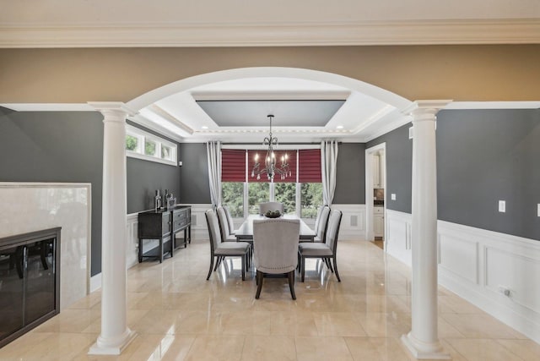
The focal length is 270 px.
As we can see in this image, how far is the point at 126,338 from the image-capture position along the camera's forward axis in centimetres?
232

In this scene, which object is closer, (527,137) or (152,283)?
(527,137)

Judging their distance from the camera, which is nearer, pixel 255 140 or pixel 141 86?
pixel 141 86

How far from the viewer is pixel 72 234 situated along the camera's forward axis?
3.13 metres

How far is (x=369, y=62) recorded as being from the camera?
224cm

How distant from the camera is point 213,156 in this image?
6.64 metres

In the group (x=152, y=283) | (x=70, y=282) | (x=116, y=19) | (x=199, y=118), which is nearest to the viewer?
(x=116, y=19)

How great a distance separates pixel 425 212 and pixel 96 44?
306 centimetres

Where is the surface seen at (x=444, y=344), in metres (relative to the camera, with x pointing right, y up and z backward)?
(1.52, -1.43, -2.34)

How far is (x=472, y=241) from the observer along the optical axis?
122 inches

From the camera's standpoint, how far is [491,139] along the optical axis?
9.46 ft

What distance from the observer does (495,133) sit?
112 inches

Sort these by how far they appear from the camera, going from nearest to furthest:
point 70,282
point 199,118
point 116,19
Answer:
1. point 116,19
2. point 70,282
3. point 199,118

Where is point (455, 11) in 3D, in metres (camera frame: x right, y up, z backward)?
(1.37, 1.25, -1.98)

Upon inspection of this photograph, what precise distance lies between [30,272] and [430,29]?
4191mm

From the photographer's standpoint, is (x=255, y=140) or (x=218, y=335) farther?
(x=255, y=140)

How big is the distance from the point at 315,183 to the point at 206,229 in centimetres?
296

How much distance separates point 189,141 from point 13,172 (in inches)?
159

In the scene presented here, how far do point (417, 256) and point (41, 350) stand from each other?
10.6 feet

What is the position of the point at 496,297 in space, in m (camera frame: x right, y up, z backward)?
(2.37, -1.22, -2.80)

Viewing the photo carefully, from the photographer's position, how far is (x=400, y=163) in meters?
4.95

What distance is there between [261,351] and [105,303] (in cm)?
137

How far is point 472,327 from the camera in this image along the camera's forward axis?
8.52 feet
